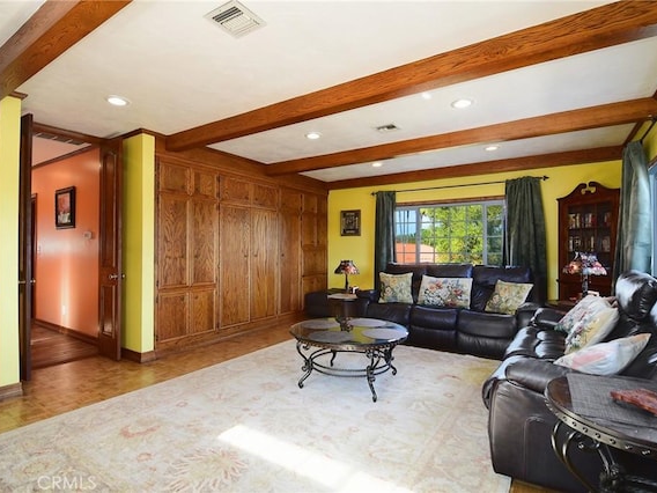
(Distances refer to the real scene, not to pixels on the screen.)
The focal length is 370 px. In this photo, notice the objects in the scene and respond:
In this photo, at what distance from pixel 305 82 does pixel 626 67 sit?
222 centimetres

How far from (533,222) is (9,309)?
5.78 metres

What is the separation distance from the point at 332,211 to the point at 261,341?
122 inches

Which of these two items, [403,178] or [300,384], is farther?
[403,178]

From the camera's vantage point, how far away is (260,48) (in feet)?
7.55

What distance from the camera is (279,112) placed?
124 inches

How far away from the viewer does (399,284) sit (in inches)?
201

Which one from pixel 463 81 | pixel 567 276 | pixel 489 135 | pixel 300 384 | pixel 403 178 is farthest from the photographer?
pixel 403 178

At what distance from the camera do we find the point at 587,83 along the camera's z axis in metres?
2.84

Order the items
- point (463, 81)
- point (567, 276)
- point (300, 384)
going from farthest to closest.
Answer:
point (567, 276) → point (300, 384) → point (463, 81)

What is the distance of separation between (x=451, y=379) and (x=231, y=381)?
6.51ft

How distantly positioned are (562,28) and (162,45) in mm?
2278

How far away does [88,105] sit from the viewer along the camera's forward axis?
3.23 metres

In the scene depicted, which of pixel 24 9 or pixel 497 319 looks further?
pixel 497 319

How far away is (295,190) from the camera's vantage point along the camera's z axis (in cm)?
627

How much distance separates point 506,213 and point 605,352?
3740 millimetres

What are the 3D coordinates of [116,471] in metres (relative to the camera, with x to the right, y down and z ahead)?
(-1.13, 1.19, 1.97)

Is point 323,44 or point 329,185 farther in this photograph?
point 329,185

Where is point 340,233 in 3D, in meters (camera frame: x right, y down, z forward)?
(0.22, -0.25, 6.93)

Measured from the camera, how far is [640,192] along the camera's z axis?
335cm

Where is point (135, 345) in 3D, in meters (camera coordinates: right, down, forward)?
(-2.08, 1.07, 3.99)

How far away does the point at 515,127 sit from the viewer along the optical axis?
3.65 m

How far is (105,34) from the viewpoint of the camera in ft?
7.00
